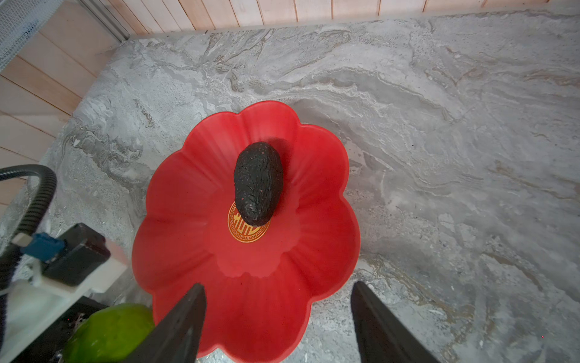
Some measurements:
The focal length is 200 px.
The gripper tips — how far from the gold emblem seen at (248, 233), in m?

It's 0.158 m.

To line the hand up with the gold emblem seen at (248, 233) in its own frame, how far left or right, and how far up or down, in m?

It's 0.032 m left and 0.081 m down.

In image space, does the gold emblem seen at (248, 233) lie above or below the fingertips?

In the shot, the gold emblem seen at (248, 233) is above the fingertips.

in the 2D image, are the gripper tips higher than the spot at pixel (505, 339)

Yes.

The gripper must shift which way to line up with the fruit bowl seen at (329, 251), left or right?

The fruit bowl seen at (329, 251)? right.

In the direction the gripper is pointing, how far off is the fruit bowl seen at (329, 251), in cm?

7.6 cm from the fingertips.

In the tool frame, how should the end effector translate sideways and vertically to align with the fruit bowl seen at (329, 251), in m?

It's 0.051 m right and 0.053 m down in the gripper's frame.

